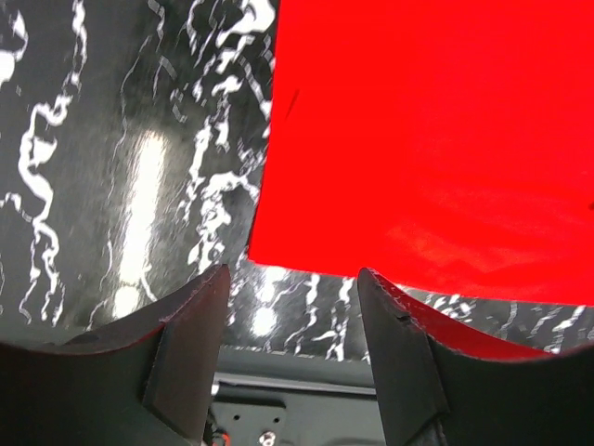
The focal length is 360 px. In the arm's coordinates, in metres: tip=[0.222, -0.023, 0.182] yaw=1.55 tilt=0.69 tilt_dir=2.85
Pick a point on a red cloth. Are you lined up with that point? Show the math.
Red cloth: at (430, 162)
Going straight down, the gripper lands at: (252, 208)
Gap right in the picture: about 0.165 m
Gap up in the picture: about 0.040 m
Picture right, in the arm's axes = (cos(yaw), sin(yaw)) = (cos(1.55), sin(1.55)) = (0.021, 1.000)
Picture up, in the arm's axes = (-sin(yaw), cos(yaw)) = (-1.000, 0.021)
Move = gap right * picture right + gap up * picture up = 0.165 * (0.021, 1.000) + 0.040 * (-1.000, 0.021) = (-0.037, 0.166) m
New position = tip + move = (0.222, -0.023) + (-0.037, 0.166) = (0.185, 0.143) m
Length of the move = sqrt((-0.037)^2 + 0.166^2) = 0.170 m
Lined up (within 0.02 m)? 0.170 >= 0.02, so no
